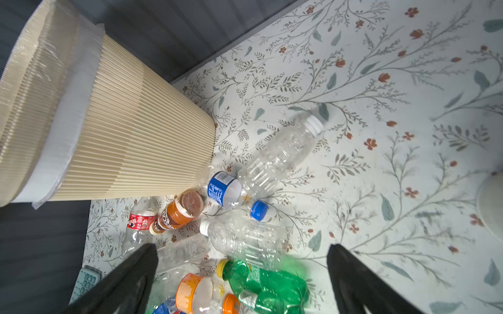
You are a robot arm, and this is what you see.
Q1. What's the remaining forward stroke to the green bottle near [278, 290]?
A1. 8.3 centimeters.

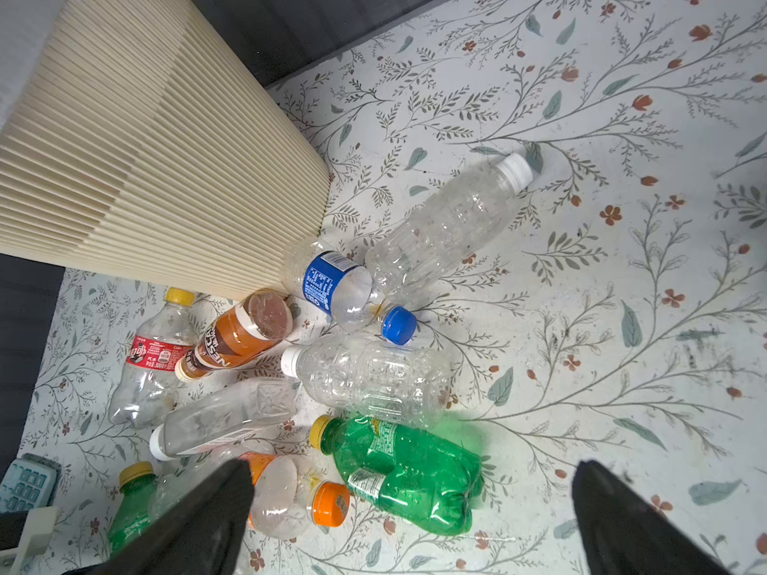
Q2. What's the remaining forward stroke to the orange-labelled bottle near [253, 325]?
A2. 22.2 centimeters.

